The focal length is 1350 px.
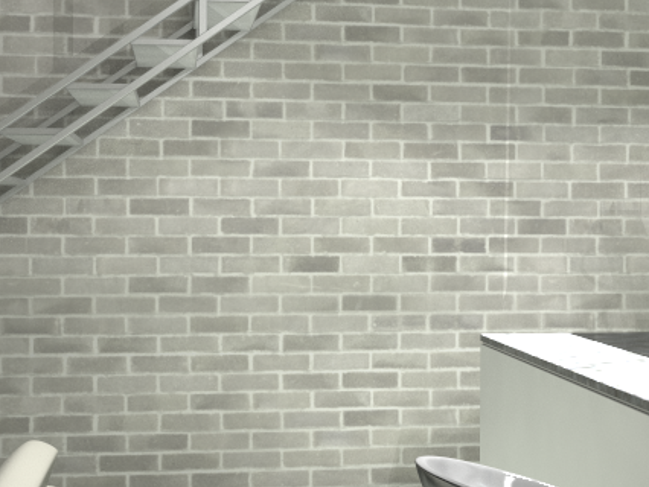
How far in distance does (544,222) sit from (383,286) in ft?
2.67

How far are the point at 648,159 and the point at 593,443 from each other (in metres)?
2.87

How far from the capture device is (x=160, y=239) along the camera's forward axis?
6051 millimetres

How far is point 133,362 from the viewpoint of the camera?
605cm

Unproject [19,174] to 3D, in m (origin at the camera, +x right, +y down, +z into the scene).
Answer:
(-1.32, -0.30, 5.98)

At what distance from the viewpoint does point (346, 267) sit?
614cm

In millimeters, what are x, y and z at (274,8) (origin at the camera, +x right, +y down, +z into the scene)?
(-218, -1046, 6011)

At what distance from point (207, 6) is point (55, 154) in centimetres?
111

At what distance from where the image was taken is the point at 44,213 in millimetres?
5994

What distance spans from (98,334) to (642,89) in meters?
2.74

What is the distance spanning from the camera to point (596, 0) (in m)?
6.24

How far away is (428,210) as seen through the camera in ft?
20.3

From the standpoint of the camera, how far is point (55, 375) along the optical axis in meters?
6.01

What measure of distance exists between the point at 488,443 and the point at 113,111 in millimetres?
2278

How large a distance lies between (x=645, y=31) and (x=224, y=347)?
2.45m

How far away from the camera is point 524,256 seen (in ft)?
20.4

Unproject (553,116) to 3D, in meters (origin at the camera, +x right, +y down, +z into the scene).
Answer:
(1.07, -0.59, 6.23)

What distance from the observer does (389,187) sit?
20.2ft
